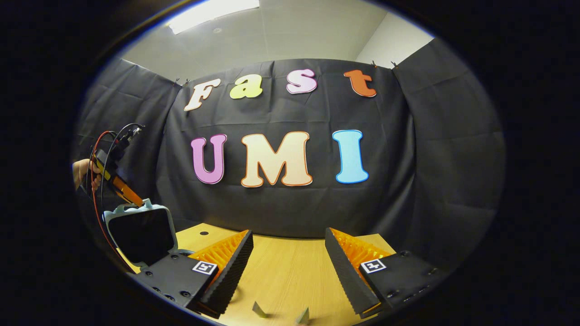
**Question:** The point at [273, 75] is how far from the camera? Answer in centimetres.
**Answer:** The depth is 80.4 cm.

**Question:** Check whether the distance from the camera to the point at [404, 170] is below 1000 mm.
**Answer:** Yes.

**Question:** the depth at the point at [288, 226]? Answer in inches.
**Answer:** It's about 27.9 in away.

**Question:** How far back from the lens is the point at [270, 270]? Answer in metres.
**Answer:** About 0.429 m from the camera.

